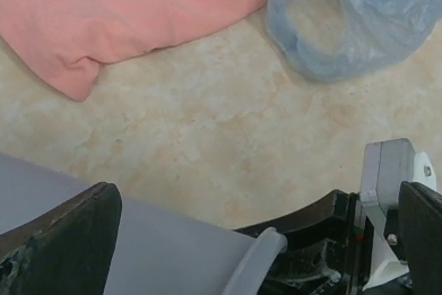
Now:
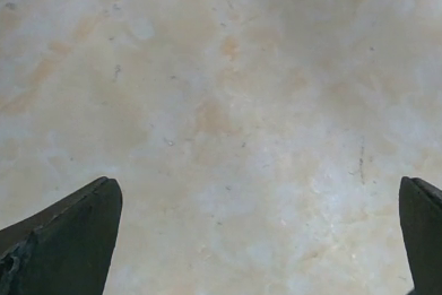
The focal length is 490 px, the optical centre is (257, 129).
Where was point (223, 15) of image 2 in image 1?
[243, 146]
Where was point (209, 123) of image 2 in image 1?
[233, 212]
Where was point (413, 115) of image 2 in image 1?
hidden
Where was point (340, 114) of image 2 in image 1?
hidden
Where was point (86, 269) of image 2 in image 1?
on the gripper
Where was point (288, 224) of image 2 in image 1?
hidden
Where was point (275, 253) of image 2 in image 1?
out of view
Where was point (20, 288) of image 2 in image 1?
on the gripper
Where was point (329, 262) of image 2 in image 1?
out of view
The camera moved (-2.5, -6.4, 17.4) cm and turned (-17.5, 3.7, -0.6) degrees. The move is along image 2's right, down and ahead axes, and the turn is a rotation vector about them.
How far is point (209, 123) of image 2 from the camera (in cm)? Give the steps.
In image 1: (233, 212)
Lens distortion: small
Without the rotation = (233, 212) rotated by (17.5, -3.7, 0.6) degrees = (201, 61)
Disparity in y = 61 - 123 = -62 px
Pixels from centre = 61 - 129 = -68 px
Depth = (focal length * move down - pixels from centre * move ahead) / disparity = (490 * (-6.4) - (-68) * 17.4) / (-62) = (-3136 - (-1183.2)) / (-62) = -1952.8 / (-62) = 31.5 cm
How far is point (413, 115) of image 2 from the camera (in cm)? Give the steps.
In image 1: hidden, so can't triangulate
Depth by eye ≈ 35.4 cm
